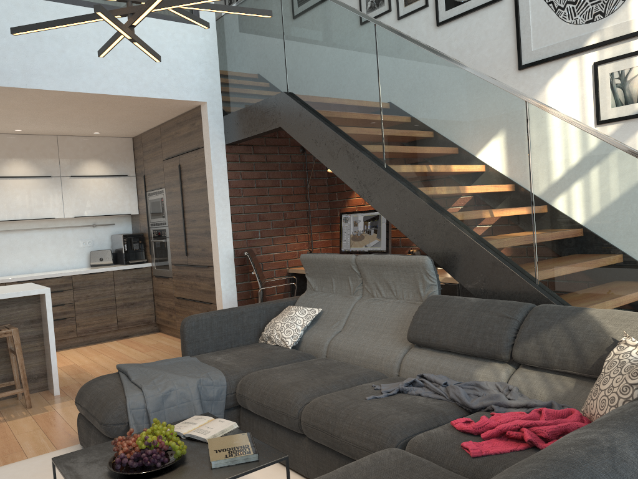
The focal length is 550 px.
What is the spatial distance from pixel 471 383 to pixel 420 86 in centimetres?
178

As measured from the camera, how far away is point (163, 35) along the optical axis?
4.92 meters

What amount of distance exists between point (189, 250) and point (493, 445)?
434cm

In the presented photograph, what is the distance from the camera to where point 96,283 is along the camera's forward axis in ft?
20.6

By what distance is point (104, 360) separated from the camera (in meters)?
5.42

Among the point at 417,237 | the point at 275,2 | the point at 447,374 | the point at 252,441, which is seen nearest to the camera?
the point at 252,441

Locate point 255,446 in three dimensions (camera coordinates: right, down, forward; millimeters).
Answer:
(-250, 807, 2159)

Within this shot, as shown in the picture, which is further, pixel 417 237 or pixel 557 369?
pixel 417 237

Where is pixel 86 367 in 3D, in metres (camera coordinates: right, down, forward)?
(-2.18, 1.20, 5.19)

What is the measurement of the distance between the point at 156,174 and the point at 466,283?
429 centimetres

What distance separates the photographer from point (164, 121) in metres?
5.98

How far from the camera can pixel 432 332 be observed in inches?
113

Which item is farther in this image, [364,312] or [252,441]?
[364,312]

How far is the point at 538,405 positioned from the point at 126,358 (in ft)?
14.1

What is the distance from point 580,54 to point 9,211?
5.69 metres

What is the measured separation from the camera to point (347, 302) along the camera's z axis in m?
3.71

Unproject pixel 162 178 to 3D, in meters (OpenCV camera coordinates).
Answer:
(-1.75, -0.69, 6.17)

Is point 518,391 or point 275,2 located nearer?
point 518,391

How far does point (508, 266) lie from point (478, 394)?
79cm

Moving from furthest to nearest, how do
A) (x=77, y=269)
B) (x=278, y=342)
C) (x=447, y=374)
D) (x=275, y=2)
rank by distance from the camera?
(x=77, y=269)
(x=275, y=2)
(x=278, y=342)
(x=447, y=374)

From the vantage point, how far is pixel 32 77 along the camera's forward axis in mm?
4279

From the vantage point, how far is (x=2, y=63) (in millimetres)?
4158

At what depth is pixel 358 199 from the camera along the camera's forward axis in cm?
562
